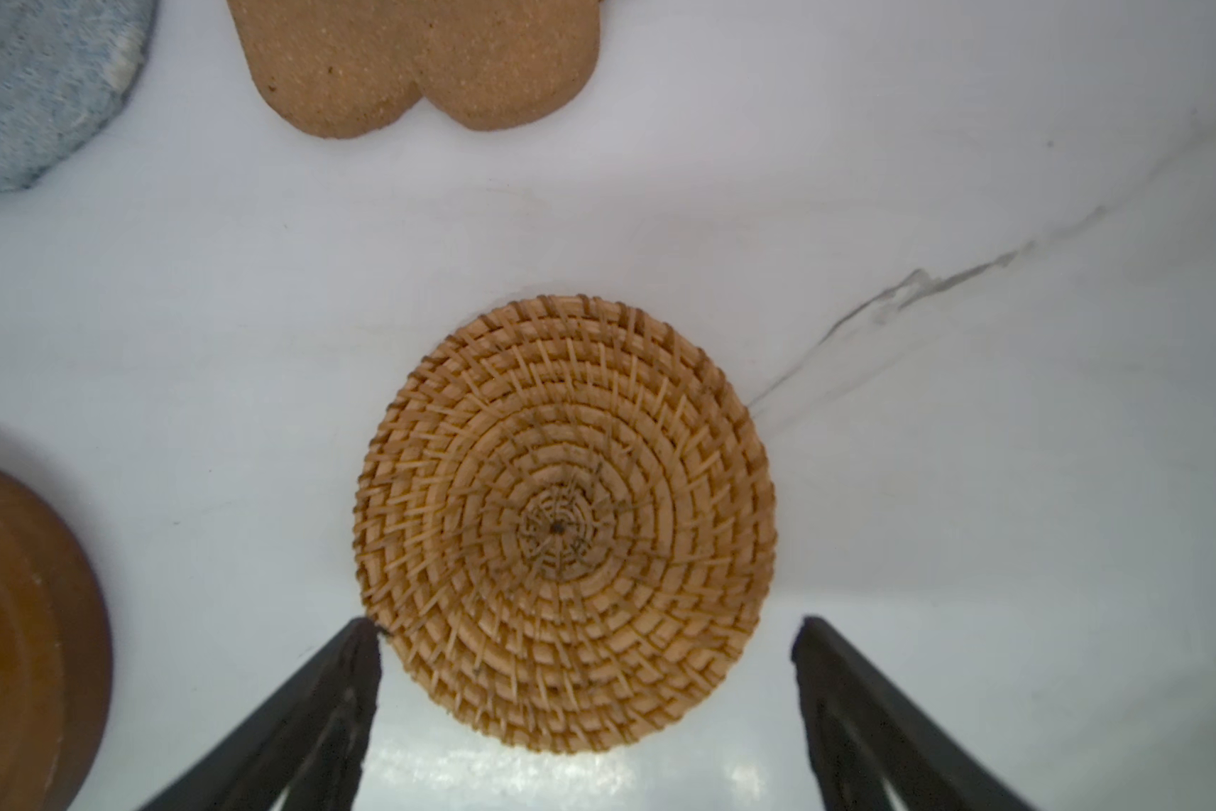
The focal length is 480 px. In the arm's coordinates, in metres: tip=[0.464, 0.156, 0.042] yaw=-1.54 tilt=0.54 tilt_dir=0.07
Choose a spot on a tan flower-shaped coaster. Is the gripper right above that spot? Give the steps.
Tan flower-shaped coaster: at (355, 43)
Going straight down, the gripper lands at: (589, 607)
Error right in the image ≈ -0.061 m
Error up in the image ≈ 0.133 m
Image right, in the arm's axes = (cos(yaw), sin(yaw)) = (cos(-1.54), sin(-1.54)) = (0.031, -1.000)
Image up, in the arm's axes = (-sin(yaw), cos(yaw)) = (1.000, 0.031)
Move = error right · image right + error up · image up = -0.061 · (0.031, -1.000) + 0.133 · (1.000, 0.031) = (0.131, 0.065) m
Target = tip + move = (0.464, 0.156) + (0.131, 0.065) = (0.595, 0.221) m
Distance to move = √(0.131² + 0.065²) = 0.146 m
Lined up (within 0.02 m)? 0.146 ≥ 0.02, so no
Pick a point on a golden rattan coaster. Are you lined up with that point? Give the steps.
Golden rattan coaster: at (564, 513)
Going straight down, the gripper lands at: (589, 607)
Error right in the image ≈ -0.006 m
Error up in the image ≈ 0.021 m
Image right, in the arm's axes = (cos(yaw), sin(yaw)) = (cos(-1.54), sin(-1.54)) = (0.031, -1.000)
Image up, in the arm's axes = (-sin(yaw), cos(yaw)) = (1.000, 0.031)
Move = error right · image right + error up · image up = -0.006 · (0.031, -1.000) + 0.021 · (1.000, 0.031) = (0.021, 0.007) m
Target = tip + move = (0.464, 0.156) + (0.021, 0.007) = (0.485, 0.163) m
Distance to move = √(0.021² + 0.007²) = 0.022 m
Lined up (within 0.02 m)? 0.022 ≥ 0.02, so no
